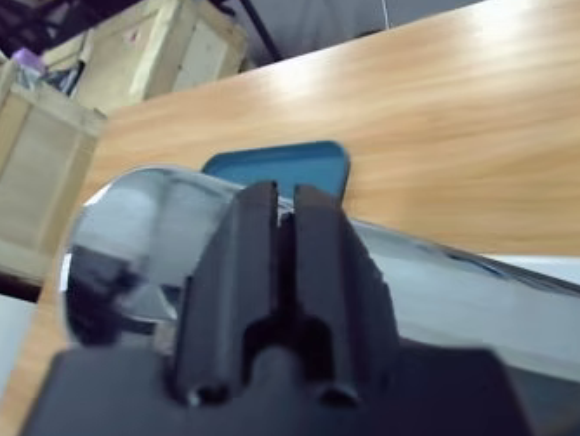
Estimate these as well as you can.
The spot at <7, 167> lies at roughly nine hundred fifty-eight millimetres from the camera.
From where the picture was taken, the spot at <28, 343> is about eight hundred twenty-two millimetres away.
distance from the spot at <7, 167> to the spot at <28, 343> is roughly three hundred forty-five millimetres
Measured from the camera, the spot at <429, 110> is four hundred ninety-three millimetres away.
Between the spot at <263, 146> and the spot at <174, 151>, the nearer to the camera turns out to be the spot at <263, 146>.
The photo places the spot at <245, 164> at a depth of six hundred thirty-one millimetres.
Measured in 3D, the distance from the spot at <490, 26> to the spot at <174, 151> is four hundred fifty-two millimetres.
